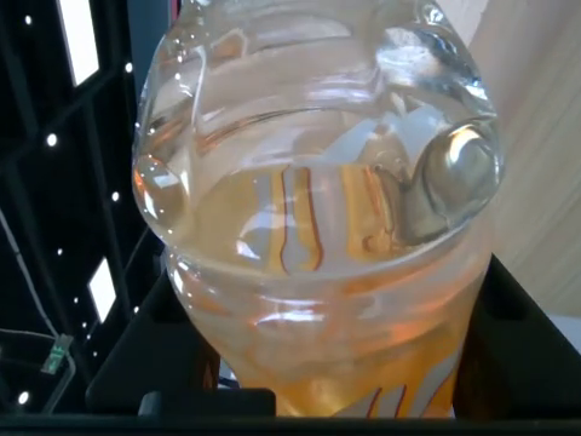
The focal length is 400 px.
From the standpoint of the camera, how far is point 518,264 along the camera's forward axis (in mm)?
262

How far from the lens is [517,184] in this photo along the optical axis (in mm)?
280

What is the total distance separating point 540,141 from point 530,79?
54mm

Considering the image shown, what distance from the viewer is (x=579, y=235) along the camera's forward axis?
0.215 meters

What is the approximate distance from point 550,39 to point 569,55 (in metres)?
0.030

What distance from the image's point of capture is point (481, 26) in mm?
375

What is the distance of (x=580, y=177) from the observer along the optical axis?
0.221 m

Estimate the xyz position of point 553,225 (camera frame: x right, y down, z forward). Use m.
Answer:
(0.158, 0.005, 0.235)

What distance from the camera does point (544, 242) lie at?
241 mm

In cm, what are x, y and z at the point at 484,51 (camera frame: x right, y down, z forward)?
(17.9, -15.4, 36.3)

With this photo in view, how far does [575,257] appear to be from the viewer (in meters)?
0.214

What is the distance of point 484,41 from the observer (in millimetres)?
364

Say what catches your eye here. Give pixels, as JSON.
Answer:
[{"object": "bottle", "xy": [316, 242]}]
